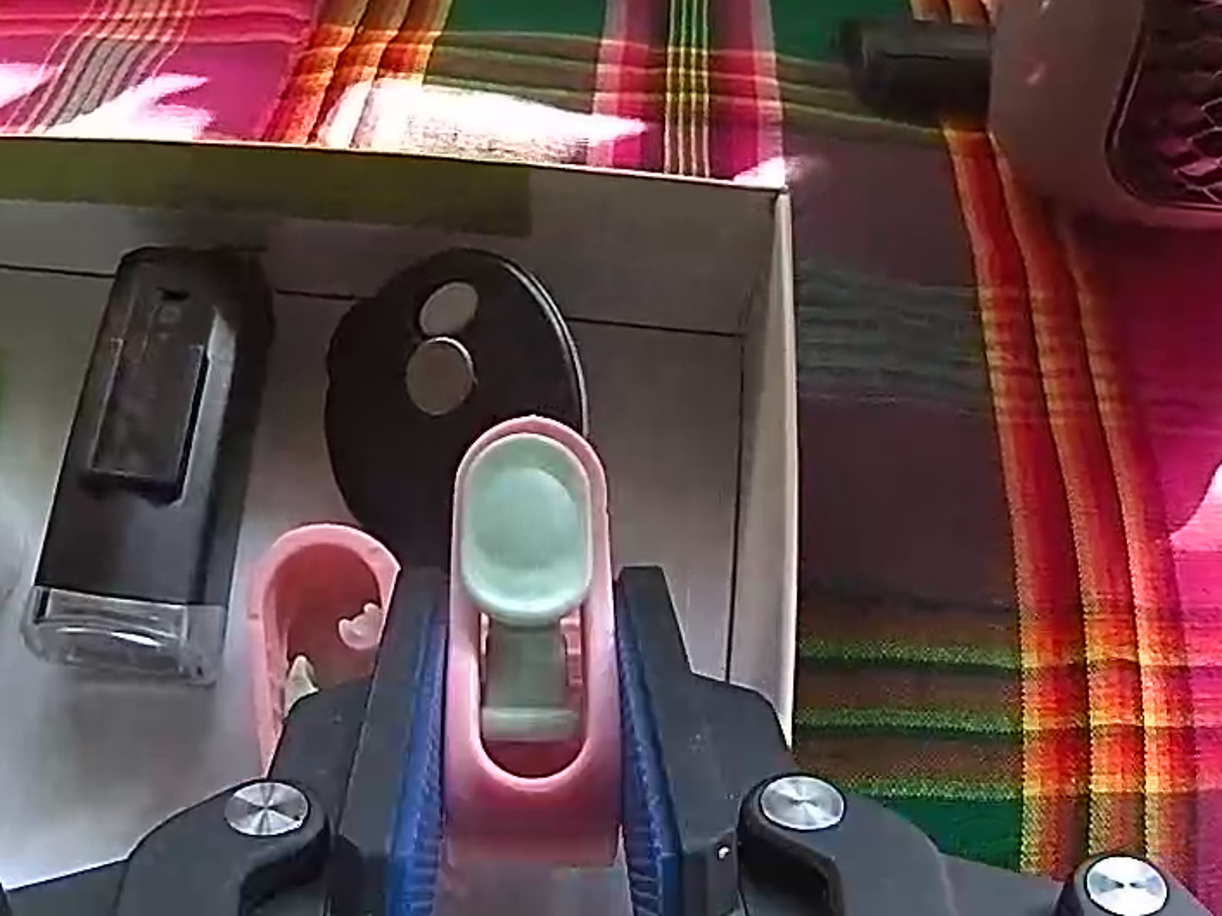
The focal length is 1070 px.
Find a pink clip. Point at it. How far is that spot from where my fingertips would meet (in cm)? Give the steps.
Where the fingertips would meet: pixel (525, 629), depth ~ 12.9 cm
Pink clip: pixel (538, 747), depth ~ 10.2 cm
Forward = object depth - fingertip depth = 10.2 - 12.9 = -2.7 cm
Right of the fingertips ~ 0.1 cm
Down from the fingertips ~ 0.5 cm
Distance = sqrt(forward**2 + right**2 + down**2) = sqrt((-2.7)**2 + 0.1**2 + 0.5**2) = 2.7 cm
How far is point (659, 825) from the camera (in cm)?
7.8
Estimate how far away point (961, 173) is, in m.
0.202
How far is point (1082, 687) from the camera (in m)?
0.135
